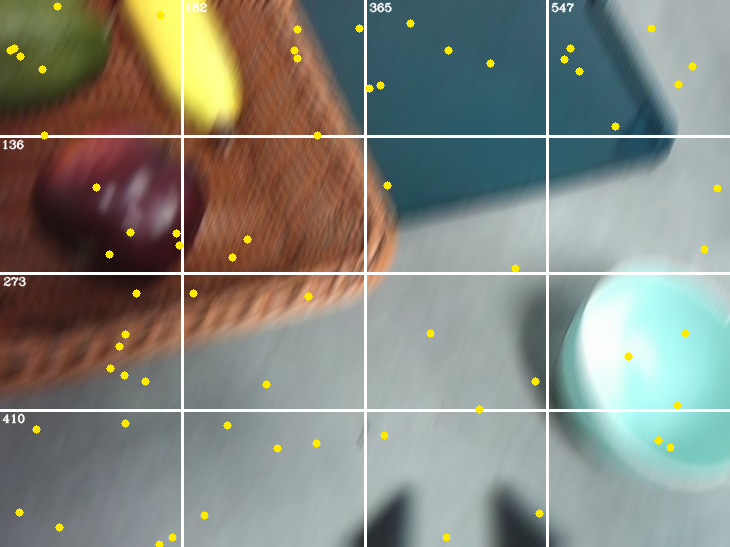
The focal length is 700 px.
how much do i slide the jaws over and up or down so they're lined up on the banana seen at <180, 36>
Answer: 12.8 centimeters to the left, then 8.8 centimeters up.
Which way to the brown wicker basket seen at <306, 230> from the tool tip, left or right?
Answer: Left.
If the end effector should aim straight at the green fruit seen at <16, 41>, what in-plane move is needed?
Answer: 18.1 centimeters to the left, then 8.4 centimeters up.
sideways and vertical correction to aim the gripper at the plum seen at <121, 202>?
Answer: 13.0 centimeters to the left, then 2.4 centimeters up.
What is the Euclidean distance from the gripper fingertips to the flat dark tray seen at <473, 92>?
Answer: 38.5 centimeters.
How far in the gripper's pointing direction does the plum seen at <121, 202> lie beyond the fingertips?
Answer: 17.2 centimeters.
